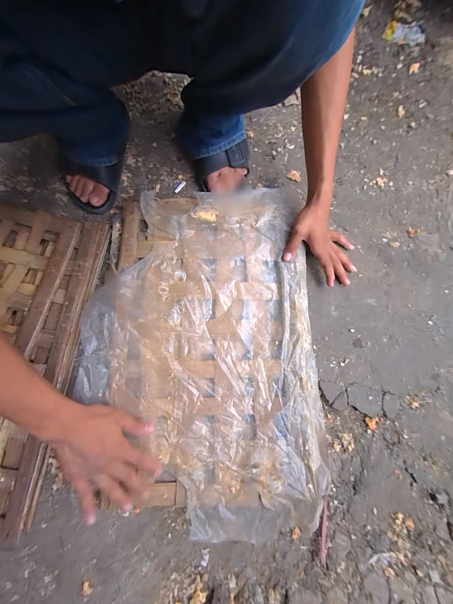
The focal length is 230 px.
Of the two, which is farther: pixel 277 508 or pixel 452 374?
pixel 452 374

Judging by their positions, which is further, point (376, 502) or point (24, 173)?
point (24, 173)

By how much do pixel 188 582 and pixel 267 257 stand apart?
1.844 feet

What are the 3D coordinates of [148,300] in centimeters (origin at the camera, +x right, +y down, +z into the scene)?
(-14.2, -0.3, 42.2)

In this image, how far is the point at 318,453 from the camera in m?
0.378

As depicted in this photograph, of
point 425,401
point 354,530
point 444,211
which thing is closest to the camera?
point 354,530

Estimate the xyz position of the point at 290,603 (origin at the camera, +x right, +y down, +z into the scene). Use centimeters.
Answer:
(10.0, 47.1, 36.2)

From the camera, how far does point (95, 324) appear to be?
39.4 cm

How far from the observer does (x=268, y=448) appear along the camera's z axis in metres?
0.379

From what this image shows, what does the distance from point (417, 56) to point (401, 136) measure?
0.269 meters

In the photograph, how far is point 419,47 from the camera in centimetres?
61.9

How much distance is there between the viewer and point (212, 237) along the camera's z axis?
1.502ft

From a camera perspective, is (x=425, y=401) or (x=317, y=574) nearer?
(x=317, y=574)

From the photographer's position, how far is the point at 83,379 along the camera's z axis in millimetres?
374

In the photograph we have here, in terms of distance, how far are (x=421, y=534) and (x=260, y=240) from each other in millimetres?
581

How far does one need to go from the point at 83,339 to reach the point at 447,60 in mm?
1109

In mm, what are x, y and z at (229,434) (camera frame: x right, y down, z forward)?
(4, 220, 384)

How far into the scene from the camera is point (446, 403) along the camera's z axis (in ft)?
1.419

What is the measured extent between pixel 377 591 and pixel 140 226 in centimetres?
73.7

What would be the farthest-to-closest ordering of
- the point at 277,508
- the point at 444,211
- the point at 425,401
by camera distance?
1. the point at 444,211
2. the point at 425,401
3. the point at 277,508

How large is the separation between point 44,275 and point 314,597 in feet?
2.277

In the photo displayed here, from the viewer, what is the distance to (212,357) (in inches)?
16.25

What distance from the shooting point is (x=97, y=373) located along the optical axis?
0.385 m
